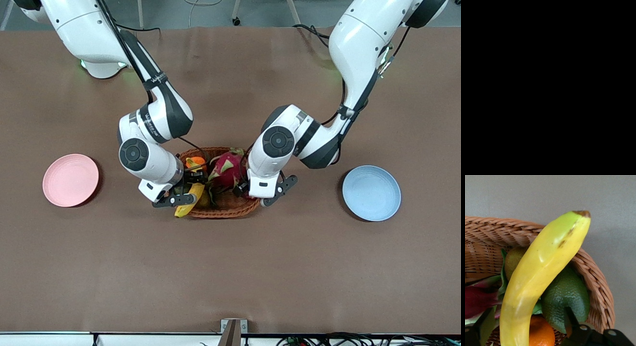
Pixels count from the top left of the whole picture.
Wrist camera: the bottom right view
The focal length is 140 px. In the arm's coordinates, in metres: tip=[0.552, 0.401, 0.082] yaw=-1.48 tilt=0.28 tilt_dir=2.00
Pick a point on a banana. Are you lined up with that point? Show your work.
Banana: pixel (541, 271)
Going straight down, the gripper lands at: (529, 311)
Error right in the picture ≈ 0.020 m
Error up in the picture ≈ 0.057 m
Picture right, in the arm's axes = (cos(yaw), sin(yaw)) = (cos(-1.48), sin(-1.48)) = (0.091, -0.996)
Picture up, in the arm's axes = (-sin(yaw), cos(yaw)) = (0.996, 0.091)
Move = error right × picture right + error up × picture up = 0.020 × (0.091, -0.996) + 0.057 × (0.996, 0.091) = (0.059, -0.015) m
New position = tip + move = (0.552, 0.401) + (0.059, -0.015) = (0.611, 0.386) m
Length of the move = √(0.059² + (-0.015)²) = 0.061 m
Lined up (within 0.02 m)? 0.061 ≥ 0.02, so no
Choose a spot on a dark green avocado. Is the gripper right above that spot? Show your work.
Dark green avocado: pixel (565, 296)
Going straight down, the gripper lands at: (529, 311)
Error right in the picture ≈ 0.042 m
Error up in the picture ≈ 0.018 m
Picture right, in the arm's axes = (cos(yaw), sin(yaw)) = (cos(-1.48), sin(-1.48)) = (0.091, -0.996)
Picture up, in the arm's axes = (-sin(yaw), cos(yaw)) = (0.996, 0.091)
Move = error right × picture right + error up × picture up = 0.042 × (0.091, -0.996) + 0.018 × (0.996, 0.091) = (0.022, -0.040) m
New position = tip + move = (0.552, 0.401) + (0.022, -0.040) = (0.574, 0.361) m
Length of the move = √(0.022² + (-0.040)²) = 0.046 m
Lined up (within 0.02 m)? 0.046 ≥ 0.02, so no
